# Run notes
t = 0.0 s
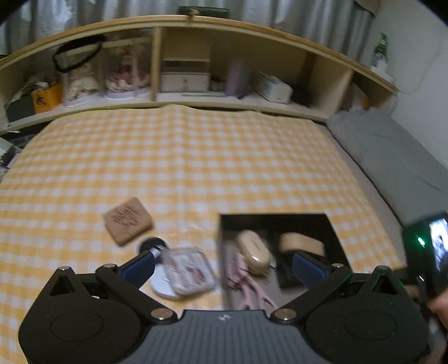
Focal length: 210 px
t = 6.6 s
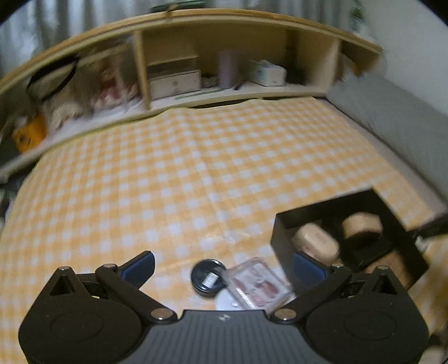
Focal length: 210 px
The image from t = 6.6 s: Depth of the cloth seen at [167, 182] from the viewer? The cloth seen at [167, 182] appears at a camera distance of 14.8 inches.
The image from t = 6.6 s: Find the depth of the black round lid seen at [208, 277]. The photo places the black round lid seen at [208, 277] at a depth of 10.0 inches.
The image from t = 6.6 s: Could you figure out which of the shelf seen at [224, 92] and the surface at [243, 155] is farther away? Of the shelf seen at [224, 92] and the surface at [243, 155], the one with the larger depth is the shelf seen at [224, 92].
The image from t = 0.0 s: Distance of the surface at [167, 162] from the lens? The surface at [167, 162] appears at a camera distance of 17.5 inches.
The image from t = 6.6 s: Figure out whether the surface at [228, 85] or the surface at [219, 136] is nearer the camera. From the camera's viewpoint, the closer of the surface at [219, 136] and the surface at [228, 85] is the surface at [219, 136].
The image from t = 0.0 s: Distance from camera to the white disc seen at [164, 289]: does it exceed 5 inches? Yes
